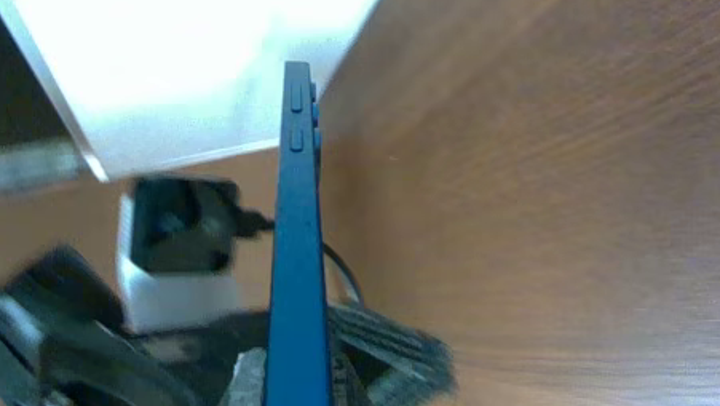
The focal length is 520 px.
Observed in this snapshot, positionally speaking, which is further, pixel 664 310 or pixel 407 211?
pixel 407 211

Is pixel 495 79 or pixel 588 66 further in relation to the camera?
pixel 495 79

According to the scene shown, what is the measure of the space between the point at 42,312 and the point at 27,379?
0.108 ft

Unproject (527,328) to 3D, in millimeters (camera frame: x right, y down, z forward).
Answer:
(146, 110, 476)

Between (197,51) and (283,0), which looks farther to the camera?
(197,51)

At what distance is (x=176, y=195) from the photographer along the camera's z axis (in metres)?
0.223

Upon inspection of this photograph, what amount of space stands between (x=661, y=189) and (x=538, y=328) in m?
0.179

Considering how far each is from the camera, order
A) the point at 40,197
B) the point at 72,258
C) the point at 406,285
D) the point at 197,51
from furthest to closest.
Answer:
1. the point at 40,197
2. the point at 406,285
3. the point at 197,51
4. the point at 72,258

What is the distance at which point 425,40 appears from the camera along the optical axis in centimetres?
52.4

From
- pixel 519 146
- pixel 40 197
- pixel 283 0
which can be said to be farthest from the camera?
pixel 40 197

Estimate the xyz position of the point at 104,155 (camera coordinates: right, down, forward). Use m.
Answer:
(-0.415, -0.076, 0.800)

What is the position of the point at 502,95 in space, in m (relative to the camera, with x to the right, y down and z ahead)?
(0.116, -0.090, 0.439)

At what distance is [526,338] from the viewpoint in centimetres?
48.1

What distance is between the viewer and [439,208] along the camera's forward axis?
22.50 inches

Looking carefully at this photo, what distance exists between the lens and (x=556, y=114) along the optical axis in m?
0.389

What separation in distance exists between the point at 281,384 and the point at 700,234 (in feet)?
1.033

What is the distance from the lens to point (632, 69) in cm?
32.6

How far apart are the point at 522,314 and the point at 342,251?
1.494ft

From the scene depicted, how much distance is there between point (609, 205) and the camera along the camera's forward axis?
1.196 ft

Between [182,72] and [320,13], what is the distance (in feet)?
0.603

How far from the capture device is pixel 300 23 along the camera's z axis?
0.584 metres

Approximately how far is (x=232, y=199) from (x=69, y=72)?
0.414 meters

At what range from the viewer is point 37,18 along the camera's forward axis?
0.425 m
